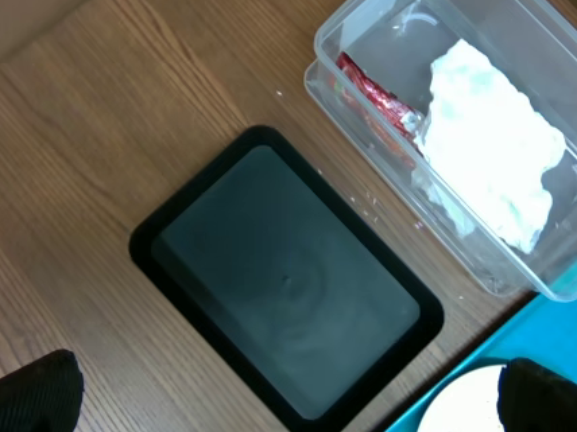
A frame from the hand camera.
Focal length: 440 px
Tell me which of the spot at (515, 30) and the spot at (12, 396) is more distant from the lens.
Answer:
The spot at (515, 30).
Tell me which of the spot at (165, 92) and the spot at (534, 22) is more distant from the lens.
Answer:
The spot at (165, 92).
From the spot at (12, 396), how far is the spot at (534, 22)? A rough figure will do.
Answer:
Approx. 48 cm.
How far is the spot at (169, 424) from me, looking through this camera? A rough figure will do.
Answer:
Approx. 43 cm.
In three-dimensional space, how far apart are the spot at (397, 143) and the spot at (169, 424)? A rough figure will do.
Answer:
Approx. 35 cm.
